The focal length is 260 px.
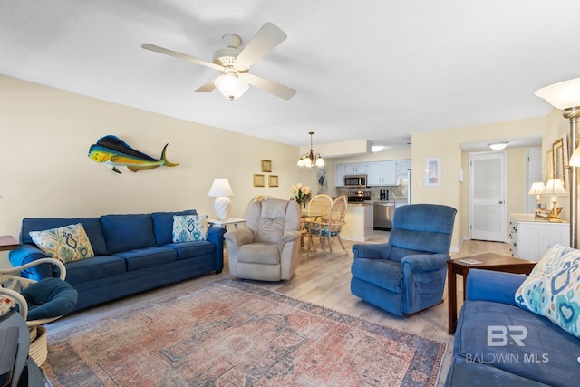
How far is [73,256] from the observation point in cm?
256

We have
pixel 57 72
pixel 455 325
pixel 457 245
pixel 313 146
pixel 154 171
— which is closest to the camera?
pixel 455 325

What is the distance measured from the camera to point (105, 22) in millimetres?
1782

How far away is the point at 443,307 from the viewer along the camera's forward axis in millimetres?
2549

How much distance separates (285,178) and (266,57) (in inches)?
164

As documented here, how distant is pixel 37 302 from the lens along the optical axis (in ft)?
5.04

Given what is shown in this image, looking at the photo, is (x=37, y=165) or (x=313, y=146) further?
(x=313, y=146)

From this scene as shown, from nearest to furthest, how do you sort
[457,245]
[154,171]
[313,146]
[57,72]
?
[57,72], [154,171], [457,245], [313,146]

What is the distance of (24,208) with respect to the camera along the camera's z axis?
2.78 metres

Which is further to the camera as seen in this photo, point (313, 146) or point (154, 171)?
point (313, 146)

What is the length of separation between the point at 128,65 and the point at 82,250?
1.90m

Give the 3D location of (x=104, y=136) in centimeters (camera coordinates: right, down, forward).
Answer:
(-236, -73, 331)

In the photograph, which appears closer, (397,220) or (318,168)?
(397,220)

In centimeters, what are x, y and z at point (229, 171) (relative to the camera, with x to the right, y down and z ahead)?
(-115, -42, 496)

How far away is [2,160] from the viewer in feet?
8.61

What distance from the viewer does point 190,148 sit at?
14.1 ft

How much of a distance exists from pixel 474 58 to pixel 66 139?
4.30m

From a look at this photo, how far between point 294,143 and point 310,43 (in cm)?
425

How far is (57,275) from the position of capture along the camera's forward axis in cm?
229

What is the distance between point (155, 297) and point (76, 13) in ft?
8.40

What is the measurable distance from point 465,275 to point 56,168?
4.23 m

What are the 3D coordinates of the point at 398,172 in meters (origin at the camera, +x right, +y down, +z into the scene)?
(3.00, -0.58, 7.19)

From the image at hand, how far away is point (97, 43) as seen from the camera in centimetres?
203
